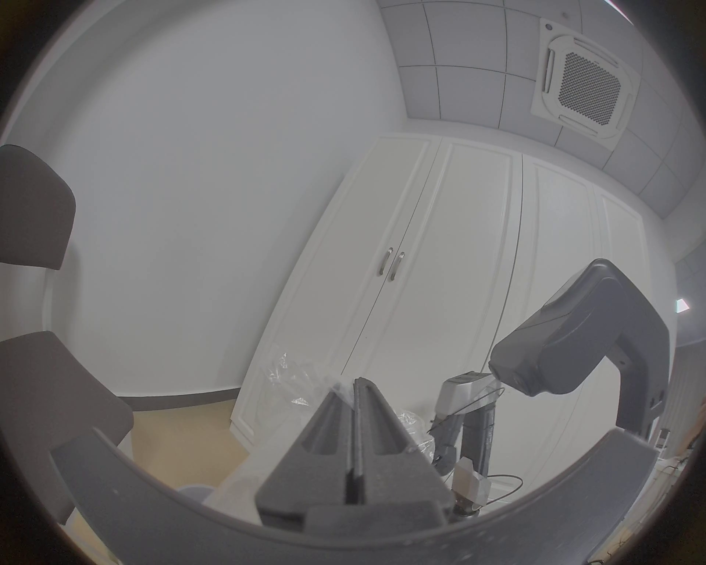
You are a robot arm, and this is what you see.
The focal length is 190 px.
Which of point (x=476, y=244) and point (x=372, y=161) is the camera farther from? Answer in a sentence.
My answer is point (x=372, y=161).
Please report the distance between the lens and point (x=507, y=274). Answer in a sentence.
It's 0.515 m away.
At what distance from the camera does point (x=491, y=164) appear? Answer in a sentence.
That's 0.630 m.
